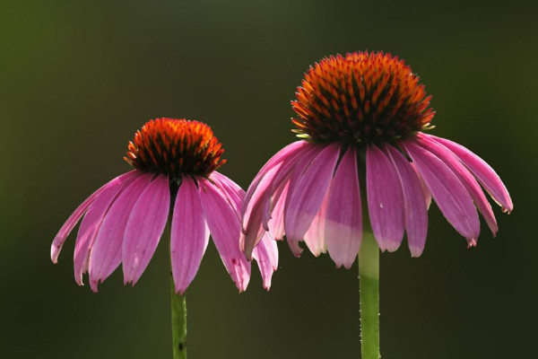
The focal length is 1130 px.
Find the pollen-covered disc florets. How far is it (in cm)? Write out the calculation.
Location: (360, 100)
Edge pixels: (291, 102), (429, 99)
Span in pixels = sqrt((429 - 291)^2 + (102 - 99)^2) = 138 px
Physical span: about 3.6 cm
Distance from the camera = focal length * physical span / span in pixels = 1130 * 3.6 / 138 = 29.5 cm
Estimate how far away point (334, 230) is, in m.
0.268
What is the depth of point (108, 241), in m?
0.294
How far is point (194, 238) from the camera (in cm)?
29.4
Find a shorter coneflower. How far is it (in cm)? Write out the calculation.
Location: (151, 205)
Edge pixels: (51, 248), (238, 187)
Span in pixels = sqrt((238 - 51)^2 + (248 - 187)^2) = 197 px
Physical span: about 5.3 cm
Distance from the camera = focal length * physical span / span in pixels = 1130 * 5.3 / 197 = 30.4 cm
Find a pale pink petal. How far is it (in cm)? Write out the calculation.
Location: (344, 213)
Edge pixels: (342, 265), (349, 148)
Span in pixels = sqrt((349 - 342)^2 + (265 - 148)^2) = 117 px
Physical span: about 2.8 cm
Distance from the camera = focal length * physical span / span in pixels = 1130 * 2.8 / 117 = 27.0 cm
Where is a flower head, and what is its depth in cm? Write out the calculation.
Location: (368, 157)
Edge pixels: (255, 179), (478, 157)
Span in pixels = sqrt((478 - 255)^2 + (179 - 157)^2) = 224 px
Physical span: about 5.6 cm
Distance from the camera = focal length * physical span / span in pixels = 1130 * 5.6 / 224 = 28.2 cm
